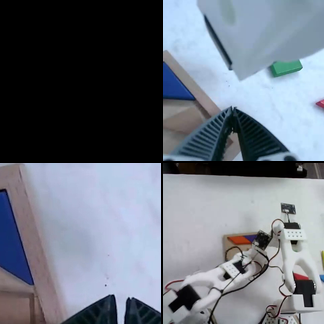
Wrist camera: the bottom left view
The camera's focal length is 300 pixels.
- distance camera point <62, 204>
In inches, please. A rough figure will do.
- 6 in or so.
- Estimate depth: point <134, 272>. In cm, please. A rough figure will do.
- Maybe 15 cm.
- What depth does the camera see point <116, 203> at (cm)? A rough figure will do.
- Roughly 15 cm from the viewpoint.
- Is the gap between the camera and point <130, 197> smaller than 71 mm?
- No.
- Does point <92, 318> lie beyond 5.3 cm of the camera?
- Yes.
